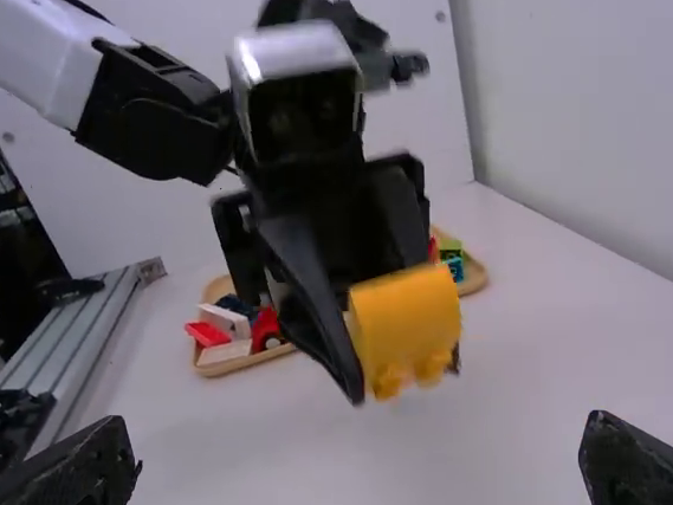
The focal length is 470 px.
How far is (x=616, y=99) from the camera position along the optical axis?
518 mm

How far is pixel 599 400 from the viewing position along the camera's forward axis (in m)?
0.37

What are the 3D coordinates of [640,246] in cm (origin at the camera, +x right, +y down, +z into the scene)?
(36.7, -0.7, 54.4)

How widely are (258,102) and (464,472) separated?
1.007ft

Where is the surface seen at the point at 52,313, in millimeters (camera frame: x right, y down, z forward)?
(-467, 102, 772)

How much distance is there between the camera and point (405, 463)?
36.1cm

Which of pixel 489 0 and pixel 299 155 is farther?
pixel 489 0

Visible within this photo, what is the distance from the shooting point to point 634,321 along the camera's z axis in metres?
0.44

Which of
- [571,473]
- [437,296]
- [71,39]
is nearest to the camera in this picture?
[437,296]

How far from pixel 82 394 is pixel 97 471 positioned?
0.57 meters

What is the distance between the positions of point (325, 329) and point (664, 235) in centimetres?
50.8

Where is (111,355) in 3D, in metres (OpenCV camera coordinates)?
(-0.312, 0.144, 0.649)

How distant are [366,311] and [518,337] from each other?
15.03 inches

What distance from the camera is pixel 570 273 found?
0.54 metres

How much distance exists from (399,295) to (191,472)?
14.32 inches

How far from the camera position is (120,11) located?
684mm

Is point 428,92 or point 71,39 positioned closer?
point 71,39

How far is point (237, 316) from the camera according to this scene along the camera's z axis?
1.869 feet

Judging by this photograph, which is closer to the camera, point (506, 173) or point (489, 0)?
point (489, 0)

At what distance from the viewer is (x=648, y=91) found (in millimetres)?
471

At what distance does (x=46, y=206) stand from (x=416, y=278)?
83.4 cm

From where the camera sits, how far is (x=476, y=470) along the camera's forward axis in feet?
1.11

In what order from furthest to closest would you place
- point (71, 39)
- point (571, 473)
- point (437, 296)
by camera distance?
point (571, 473) → point (71, 39) → point (437, 296)
